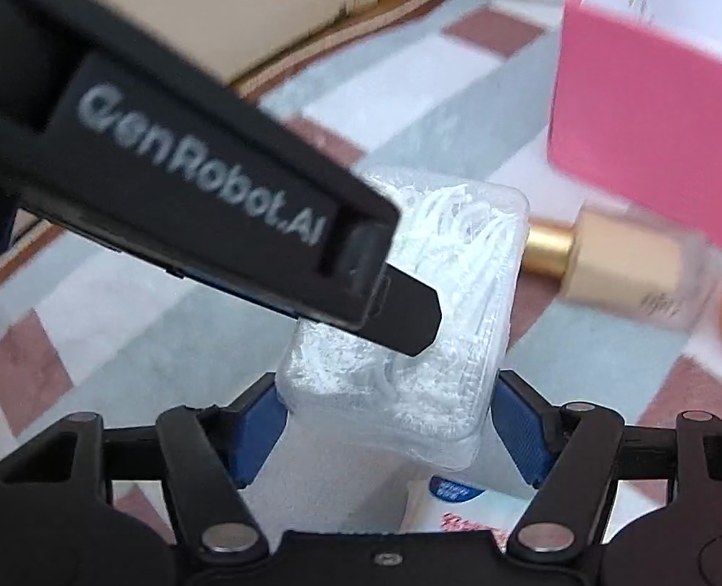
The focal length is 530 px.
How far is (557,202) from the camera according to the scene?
27.5cm

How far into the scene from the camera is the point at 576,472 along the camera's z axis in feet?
0.23

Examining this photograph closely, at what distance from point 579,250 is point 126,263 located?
23.5 cm

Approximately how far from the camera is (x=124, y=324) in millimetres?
260

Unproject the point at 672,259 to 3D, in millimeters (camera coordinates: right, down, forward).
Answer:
(139, -13, 212)

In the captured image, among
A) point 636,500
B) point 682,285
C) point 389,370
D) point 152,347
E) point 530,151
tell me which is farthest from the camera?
point 530,151

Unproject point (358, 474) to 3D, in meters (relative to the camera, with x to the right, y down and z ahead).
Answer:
(-0.002, 0.073, 0.209)

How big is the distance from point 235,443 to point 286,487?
120mm

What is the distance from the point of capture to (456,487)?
0.18 m

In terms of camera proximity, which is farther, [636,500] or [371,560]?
[636,500]

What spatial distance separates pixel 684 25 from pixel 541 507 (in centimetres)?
42.5

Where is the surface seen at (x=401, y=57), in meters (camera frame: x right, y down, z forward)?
(0.029, -0.173, 0.367)

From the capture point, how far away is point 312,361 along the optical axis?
130 mm

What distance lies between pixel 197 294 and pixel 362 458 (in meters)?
0.12

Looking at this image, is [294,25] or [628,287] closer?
[628,287]

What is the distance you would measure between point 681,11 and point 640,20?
0.120 feet

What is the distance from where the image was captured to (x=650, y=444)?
0.08m

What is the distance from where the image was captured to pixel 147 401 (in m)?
0.23

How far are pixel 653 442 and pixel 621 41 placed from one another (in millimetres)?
186

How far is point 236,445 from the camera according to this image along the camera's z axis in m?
0.10

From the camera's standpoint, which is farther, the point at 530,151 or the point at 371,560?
the point at 530,151

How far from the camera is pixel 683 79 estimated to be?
186 millimetres

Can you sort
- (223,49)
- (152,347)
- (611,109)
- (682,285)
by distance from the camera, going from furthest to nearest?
(223,49)
(152,347)
(611,109)
(682,285)
